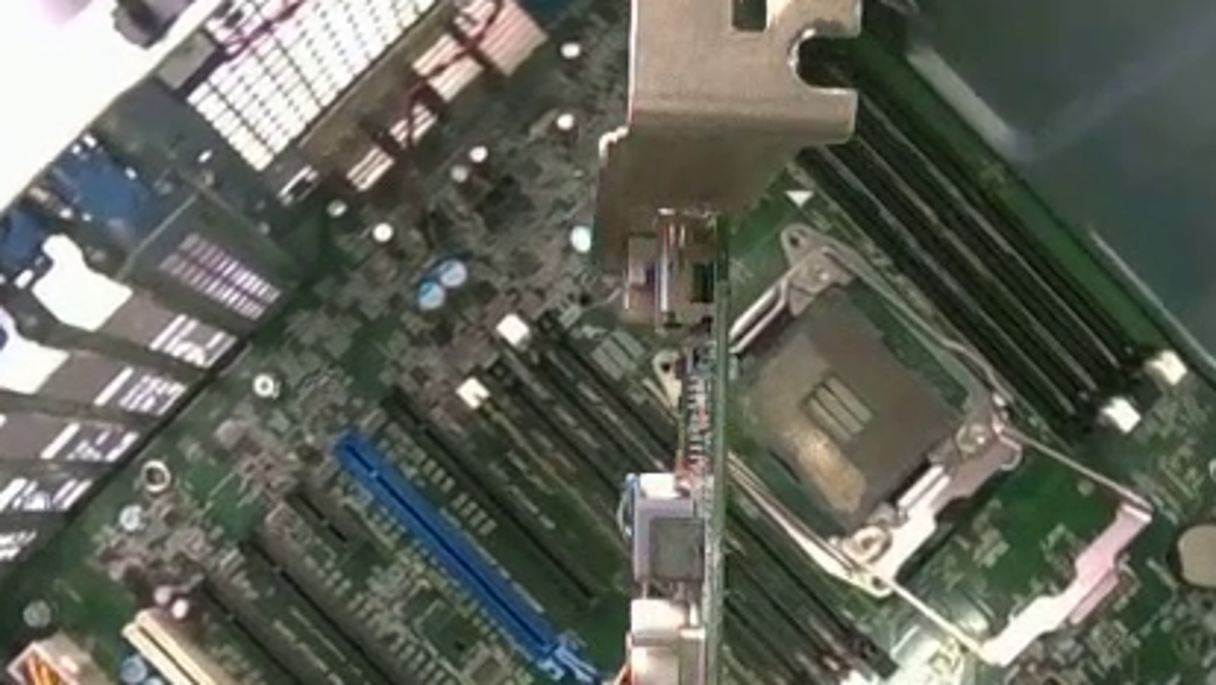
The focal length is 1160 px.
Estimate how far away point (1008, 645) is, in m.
0.304
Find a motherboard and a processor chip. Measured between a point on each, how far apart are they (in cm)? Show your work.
Motherboard: at (1005, 527), depth ~ 36.0 cm
Processor chip: at (850, 421), depth ~ 35.9 cm
Offset across the image ~ 5.9 cm
Depth offset = 36.0 - 35.9 = 0.1 cm
Total distance = sqrt(offset across the image**2 + depth offset**2) = sqrt(5.9**2 + 0.1**2) = 5.9 cm
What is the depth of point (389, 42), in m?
0.315
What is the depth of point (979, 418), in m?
0.357
